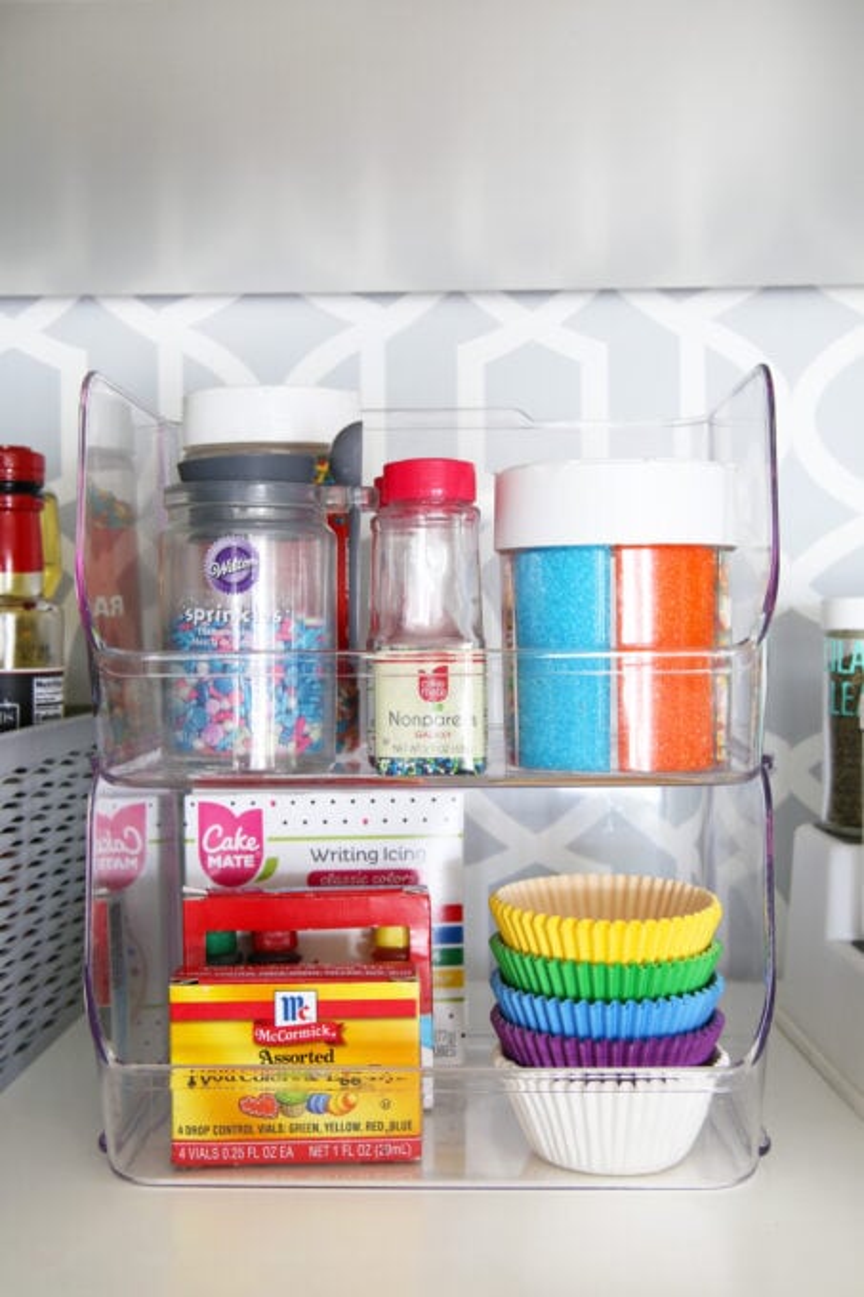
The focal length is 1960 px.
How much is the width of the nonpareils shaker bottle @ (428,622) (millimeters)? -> 35
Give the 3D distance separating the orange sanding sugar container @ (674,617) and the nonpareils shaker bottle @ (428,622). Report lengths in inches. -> 3.2
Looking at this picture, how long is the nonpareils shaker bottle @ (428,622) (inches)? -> 4.0
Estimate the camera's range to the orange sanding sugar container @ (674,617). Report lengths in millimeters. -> 623
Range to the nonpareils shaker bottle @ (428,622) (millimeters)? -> 646
